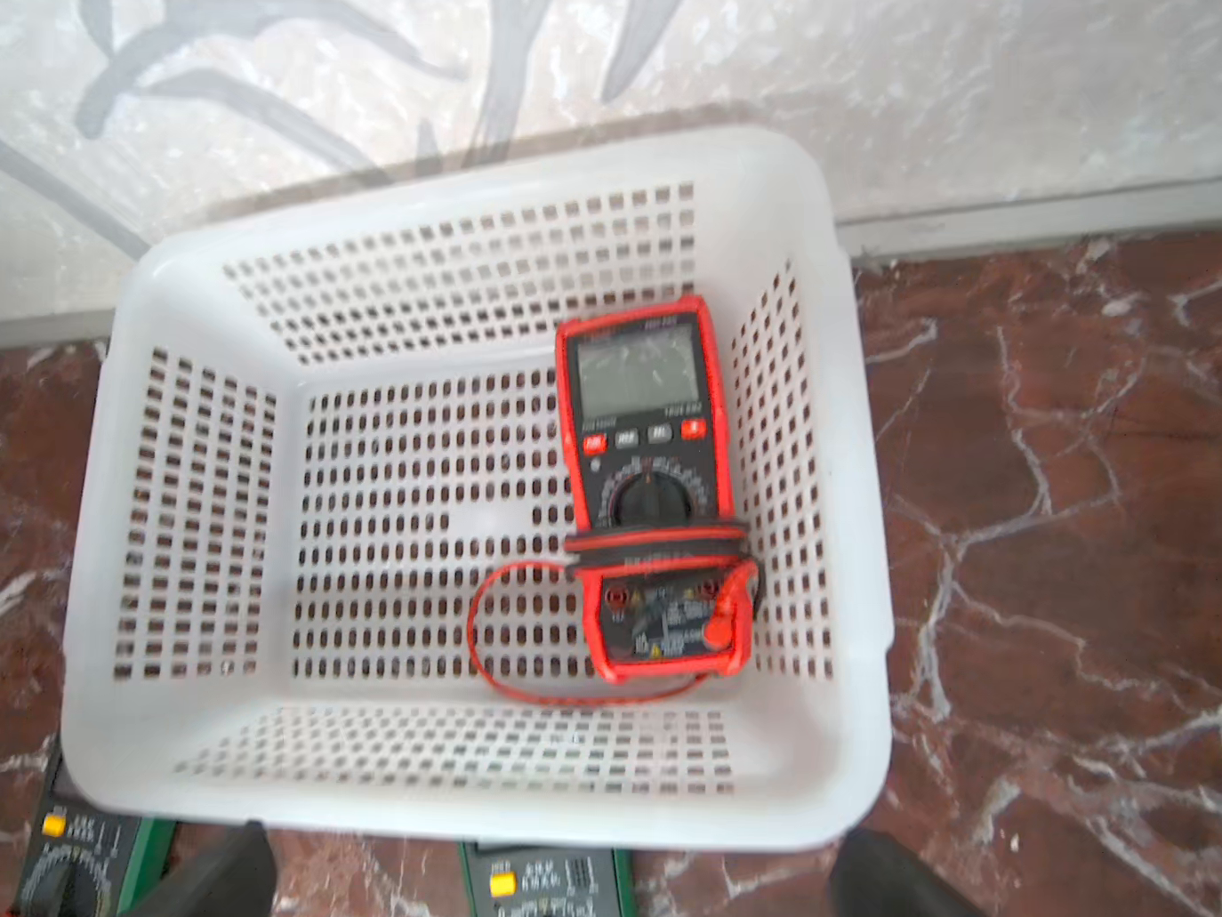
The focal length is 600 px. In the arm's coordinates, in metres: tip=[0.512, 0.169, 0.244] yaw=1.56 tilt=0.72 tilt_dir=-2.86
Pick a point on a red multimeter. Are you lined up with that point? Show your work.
Red multimeter: pixel (646, 455)
Going straight down, the gripper lands at: (653, 721)
Error right in the image ≈ 0.002 m
Error up in the image ≈ 0.114 m
Image right, in the arm's axes = (cos(yaw), sin(yaw)) = (cos(1.56), sin(1.56)) = (0.011, 1.000)
Image up, in the arm's axes = (-sin(yaw), cos(yaw)) = (-1.000, 0.011)
Move = error right · image right + error up · image up = 0.002 · (0.011, 1.000) + 0.114 · (-1.000, 0.011) = (-0.114, 0.003) m
Goal = tip + move = (0.512, 0.169) + (-0.114, 0.003) = (0.398, 0.172) m
Distance to move = √((-0.114)² + 0.003²) = 0.114 m
Lined up (within 0.02 m)? 0.114 ≥ 0.02, so no
